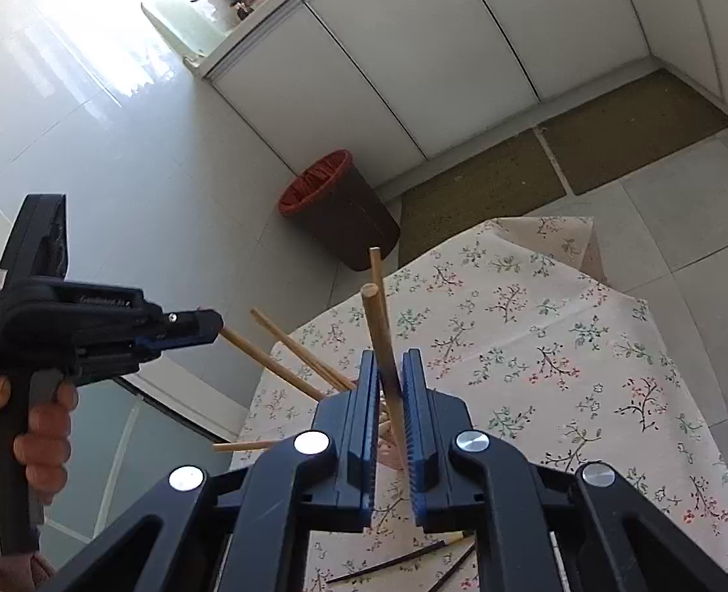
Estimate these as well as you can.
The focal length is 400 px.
Compare the depth of point (99,79) and point (222,63). Which is farther?
point (222,63)

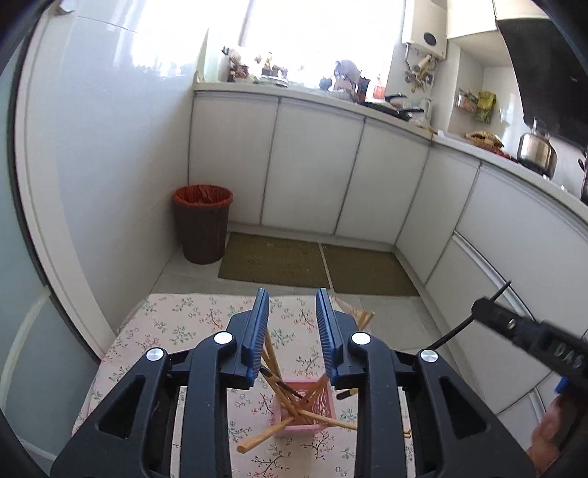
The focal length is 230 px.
Compare the depth of point (214,171) and point (311,217). Which is farther?
point (311,217)

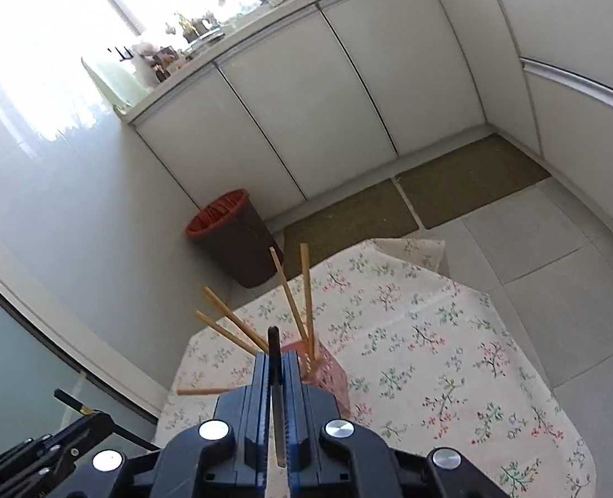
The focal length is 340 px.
Compare the depth of point (165,43) and point (265,71). Which is farther?
point (165,43)

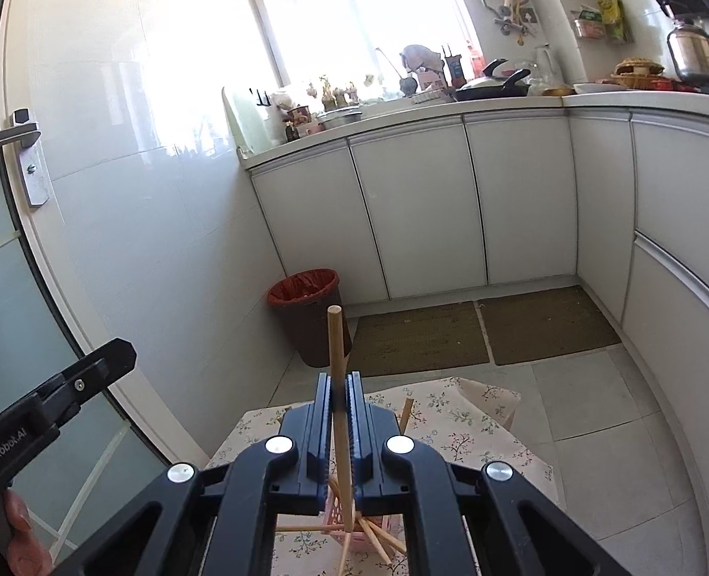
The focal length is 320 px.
Compare the depth of point (228,81) and point (143,369). Which is farther?
point (228,81)

